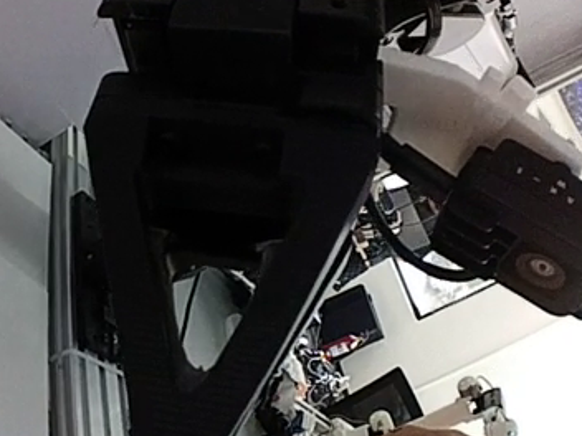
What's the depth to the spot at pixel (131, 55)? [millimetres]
Along the camera's viewing axis, the spot at pixel (131, 55) is 128 millimetres out.
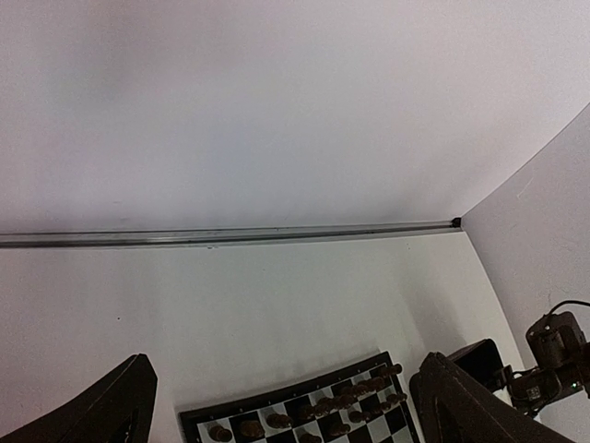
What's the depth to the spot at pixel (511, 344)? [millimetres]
Along the camera's viewing axis, the spot at pixel (511, 344) is 541 millimetres out.
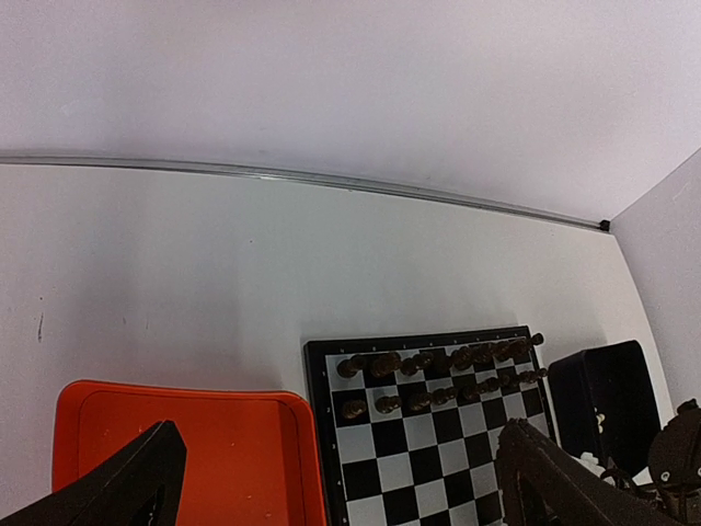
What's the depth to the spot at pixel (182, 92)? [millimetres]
Along the camera's viewing axis, the spot at pixel (182, 92) is 325 millimetres out.
